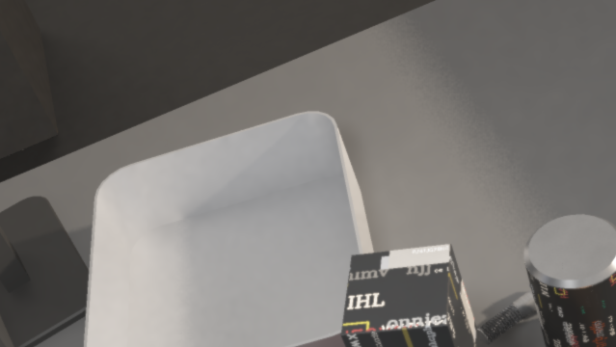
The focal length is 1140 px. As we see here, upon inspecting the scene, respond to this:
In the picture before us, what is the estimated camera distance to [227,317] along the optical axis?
41.09 inches

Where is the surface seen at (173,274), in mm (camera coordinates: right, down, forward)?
(-131, 98, 1109)

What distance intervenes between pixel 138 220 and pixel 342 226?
215mm

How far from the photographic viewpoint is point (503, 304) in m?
0.965

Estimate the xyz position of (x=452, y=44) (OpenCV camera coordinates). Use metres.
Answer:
(0.160, -0.142, 1.260)

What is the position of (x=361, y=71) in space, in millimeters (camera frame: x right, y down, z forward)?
(59, -113, 1273)

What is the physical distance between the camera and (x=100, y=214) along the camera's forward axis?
1090mm

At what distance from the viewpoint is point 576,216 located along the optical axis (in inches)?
33.91

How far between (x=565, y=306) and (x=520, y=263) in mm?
161

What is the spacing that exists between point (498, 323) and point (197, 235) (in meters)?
0.346

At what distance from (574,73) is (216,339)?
453 millimetres

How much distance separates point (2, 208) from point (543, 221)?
1.998ft

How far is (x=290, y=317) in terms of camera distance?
3.348 feet

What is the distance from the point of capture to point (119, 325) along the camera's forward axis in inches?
41.23

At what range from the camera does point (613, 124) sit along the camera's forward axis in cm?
108.9

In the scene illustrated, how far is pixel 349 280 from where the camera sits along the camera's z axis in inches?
29.39

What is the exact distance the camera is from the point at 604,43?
1184 millimetres
